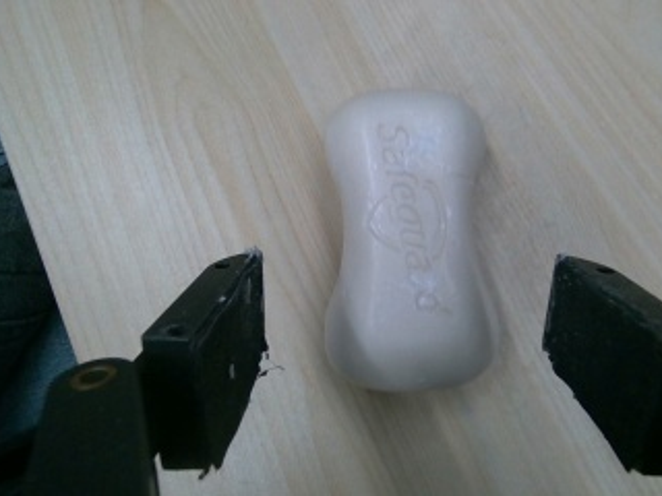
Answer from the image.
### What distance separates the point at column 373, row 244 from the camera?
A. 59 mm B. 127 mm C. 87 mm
B

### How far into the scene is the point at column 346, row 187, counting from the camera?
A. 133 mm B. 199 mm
A

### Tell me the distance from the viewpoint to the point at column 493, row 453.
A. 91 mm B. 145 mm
B

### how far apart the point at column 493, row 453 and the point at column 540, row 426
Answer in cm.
1.8 cm

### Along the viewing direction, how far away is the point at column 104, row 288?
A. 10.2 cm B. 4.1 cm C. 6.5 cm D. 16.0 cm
D

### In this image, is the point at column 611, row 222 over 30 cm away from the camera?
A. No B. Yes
A

